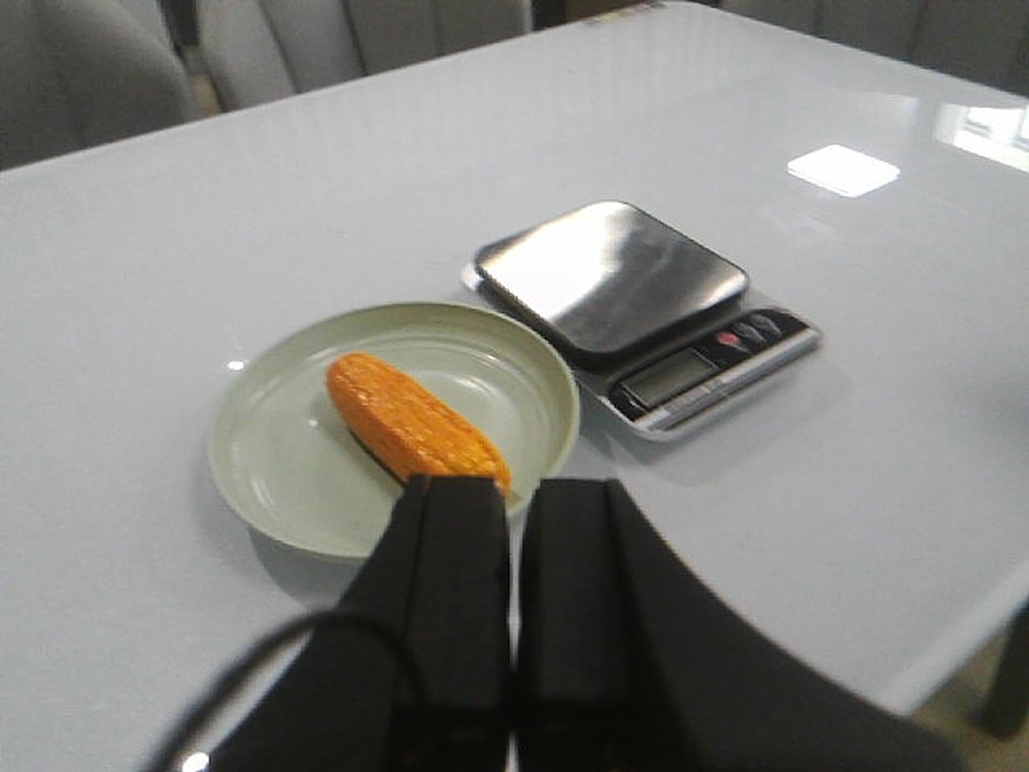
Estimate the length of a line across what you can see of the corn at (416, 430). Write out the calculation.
True size ≈ 4.3 cm
Edge pixels: (388, 468), (440, 400)
Size in pixels = √((440 - 388)² + (468 - 400)²) = 86 px
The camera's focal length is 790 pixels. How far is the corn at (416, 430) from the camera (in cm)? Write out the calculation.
Distance = focal length · true size / size in pixels = 790 · 4.3 / 86 = 39.5 cm
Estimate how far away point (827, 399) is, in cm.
46.5
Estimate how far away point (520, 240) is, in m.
0.55
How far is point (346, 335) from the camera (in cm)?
50.2
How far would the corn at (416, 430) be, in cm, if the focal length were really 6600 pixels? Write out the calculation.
Distance = focal length · true size / size in pixels = 6600 · 4.3 / 86 = 330.0 cm
